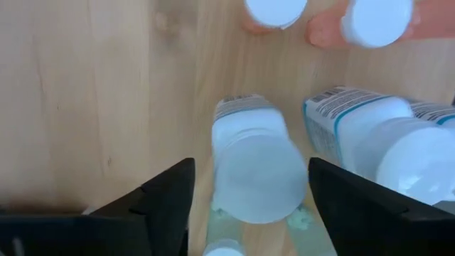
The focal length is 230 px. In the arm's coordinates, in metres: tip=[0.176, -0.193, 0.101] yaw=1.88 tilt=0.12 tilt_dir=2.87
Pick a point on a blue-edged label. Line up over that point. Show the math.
Blue-edged label: pixel (342, 105)
Going straight down, the gripper lands at: (250, 170)
Error right in the picture ≈ 0.054 m
Error up in the picture ≈ 0.027 m
Picture right, in the arm's axes = (cos(yaw), sin(yaw)) = (cos(1.88), sin(1.88)) = (-0.304, 0.953)
Picture up, in the arm's axes = (-sin(yaw), cos(yaw)) = (-0.953, -0.304)
Move = error right * picture right + error up * picture up = 0.054 * (-0.304, 0.953) + 0.027 * (-0.953, -0.304) = (-0.042, 0.043) m
Goal = tip + move = (0.176, -0.193) + (-0.042, 0.043) = (0.134, -0.150) m
Distance to move = sqrt((-0.042)^2 + 0.043^2) = 0.060 m
Already lined up (within 0.02 m)? 0.060 >= 0.02, so no
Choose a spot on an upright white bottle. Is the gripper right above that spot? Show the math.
Upright white bottle: pixel (257, 165)
Going straight down, the gripper lands at: (250, 170)
Error right in the picture ≈ 0.001 m
Error up in the picture ≈ 0.008 m
Picture right, in the arm's axes = (cos(yaw), sin(yaw)) = (cos(1.88), sin(1.88)) = (-0.304, 0.953)
Picture up, in the arm's axes = (-sin(yaw), cos(yaw)) = (-0.953, -0.304)
Move = error right * picture right + error up * picture up = 0.001 * (-0.304, 0.953) + 0.008 * (-0.953, -0.304) = (-0.008, -0.001) m
Goal = tip + move = (0.176, -0.193) + (-0.008, -0.001) = (0.168, -0.194) m
Distance to move = sqrt((-0.008)^2 + (-0.001)^2) = 0.008 m
Lined up (within 0.02 m)? 0.008 < 0.02, so yes
